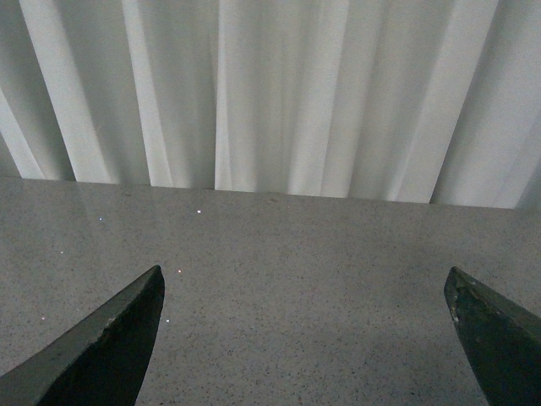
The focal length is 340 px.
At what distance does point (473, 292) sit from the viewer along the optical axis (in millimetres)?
87

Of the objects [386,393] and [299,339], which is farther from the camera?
[299,339]

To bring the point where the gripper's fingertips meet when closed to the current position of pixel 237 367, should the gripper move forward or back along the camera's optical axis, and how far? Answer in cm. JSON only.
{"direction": "forward", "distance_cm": 26.2}

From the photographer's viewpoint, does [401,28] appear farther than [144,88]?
No

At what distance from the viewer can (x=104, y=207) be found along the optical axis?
0.630 meters

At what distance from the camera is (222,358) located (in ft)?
1.222

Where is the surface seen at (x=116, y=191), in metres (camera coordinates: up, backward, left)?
(0.033, -0.681, 0.312)

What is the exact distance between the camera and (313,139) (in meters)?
0.612

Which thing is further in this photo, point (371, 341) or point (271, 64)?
point (271, 64)

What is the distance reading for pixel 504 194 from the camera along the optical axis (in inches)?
25.68

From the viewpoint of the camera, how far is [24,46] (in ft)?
1.901

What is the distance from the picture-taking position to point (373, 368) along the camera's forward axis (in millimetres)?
367

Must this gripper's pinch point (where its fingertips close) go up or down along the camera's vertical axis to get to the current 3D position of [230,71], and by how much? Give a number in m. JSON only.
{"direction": "up", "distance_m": 0.242}

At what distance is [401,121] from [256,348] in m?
0.458

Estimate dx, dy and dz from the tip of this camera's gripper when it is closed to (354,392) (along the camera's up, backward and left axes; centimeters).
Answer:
(-16.8, -24.2, -7.8)

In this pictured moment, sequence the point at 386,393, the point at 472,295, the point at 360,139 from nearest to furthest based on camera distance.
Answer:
1. the point at 472,295
2. the point at 386,393
3. the point at 360,139

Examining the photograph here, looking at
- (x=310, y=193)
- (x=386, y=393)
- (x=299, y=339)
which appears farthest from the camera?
(x=310, y=193)

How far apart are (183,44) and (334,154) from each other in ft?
1.060

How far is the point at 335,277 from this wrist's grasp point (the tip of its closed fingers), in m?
0.403

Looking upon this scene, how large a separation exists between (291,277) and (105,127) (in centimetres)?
45.4

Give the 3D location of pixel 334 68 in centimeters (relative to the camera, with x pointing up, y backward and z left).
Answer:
(22.0, -53.3, -10.2)

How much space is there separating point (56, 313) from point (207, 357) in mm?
205

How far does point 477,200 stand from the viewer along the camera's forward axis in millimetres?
663

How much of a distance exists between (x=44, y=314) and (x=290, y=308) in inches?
12.10

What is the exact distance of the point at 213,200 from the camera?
2.176ft

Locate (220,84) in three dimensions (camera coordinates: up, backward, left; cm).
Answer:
(20.5, -55.7, 8.3)

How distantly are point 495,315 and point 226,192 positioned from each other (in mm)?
631
